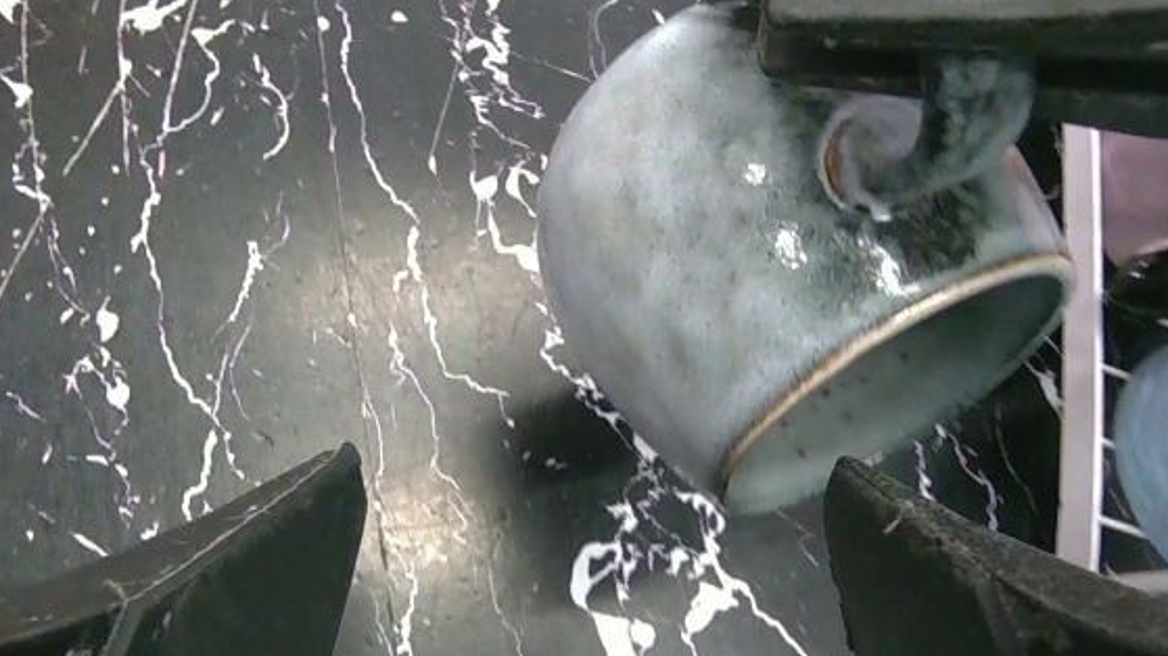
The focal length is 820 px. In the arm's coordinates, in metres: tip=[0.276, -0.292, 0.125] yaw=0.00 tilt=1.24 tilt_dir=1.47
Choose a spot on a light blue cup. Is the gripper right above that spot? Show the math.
Light blue cup: pixel (1164, 427)
Where the gripper would land: (494, 557)
Error right in the picture ≈ 0.177 m
Error up in the picture ≈ 0.034 m
Picture right, in the arm's axes = (cos(yaw), sin(yaw)) = (cos(0.00), sin(0.00)) = (1.000, 0.000)
Picture up, in the arm's axes = (-sin(yaw), cos(yaw)) = (0.000, 1.000)
Move = error right × picture right + error up × picture up = 0.177 × (1.000, 0.000) + 0.034 × (0.000, 1.000) = (0.177, 0.034) m
Target = tip + move = (0.276, -0.292) + (0.177, 0.034) = (0.453, -0.258) m
Distance to move = √(0.177² + 0.034²) = 0.180 m
Lined up (within 0.02 m)? 0.180 ≥ 0.02, so no
